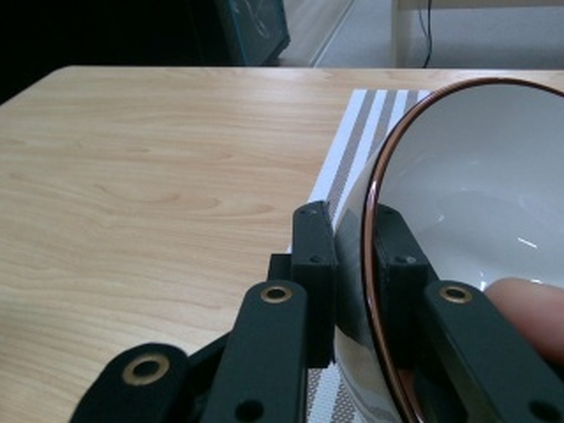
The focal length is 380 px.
What's the length of the vector from the bowl seen at x=538, y=212 to the spot at x=67, y=214 (meters)? -> 0.370m.
Is the spot at x=110, y=80 nearer the camera than the bowl seen at x=538, y=212 is? -> No.
Which has the lower depth value, the spot at x=268, y=48 or the spot at x=455, y=228? -> The spot at x=455, y=228.
What depth would a depth sensor at the camera report for the spot at x=161, y=228 (meters)? -> 0.328m.
Which one is farther, camera-wise: the spot at x=256, y=69 or the spot at x=240, y=238? -> The spot at x=256, y=69.
How far off is the spot at x=67, y=214 from whoever took this picture (meters)? -> 0.365m.
